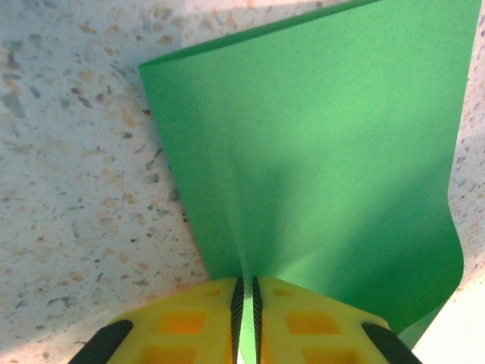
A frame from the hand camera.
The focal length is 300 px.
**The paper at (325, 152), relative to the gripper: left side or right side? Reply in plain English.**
Going by the photo, right.

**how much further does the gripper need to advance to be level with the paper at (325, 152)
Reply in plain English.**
About 11 mm.

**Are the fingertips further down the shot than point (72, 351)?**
No.

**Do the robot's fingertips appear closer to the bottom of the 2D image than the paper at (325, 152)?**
Yes.

